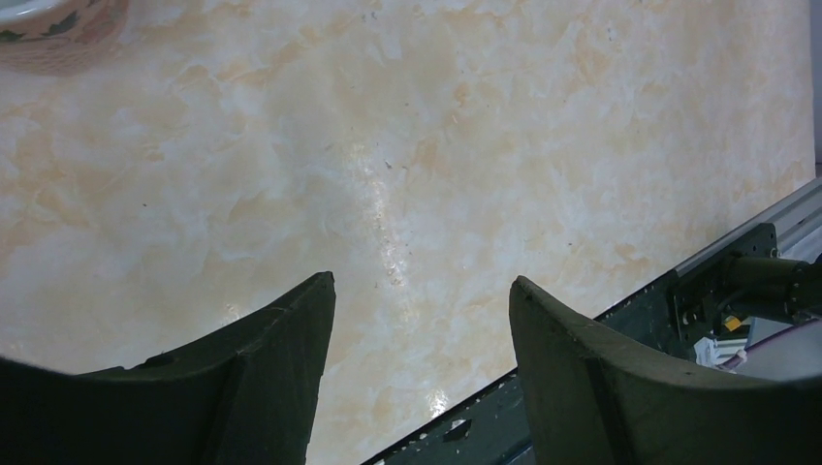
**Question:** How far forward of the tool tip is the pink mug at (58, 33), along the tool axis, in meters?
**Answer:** 0.036 meters or so.

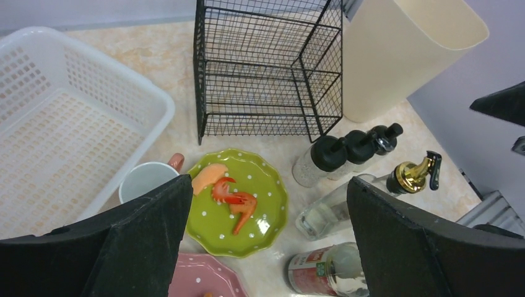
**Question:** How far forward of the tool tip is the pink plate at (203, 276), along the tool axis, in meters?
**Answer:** 0.032 meters or so.

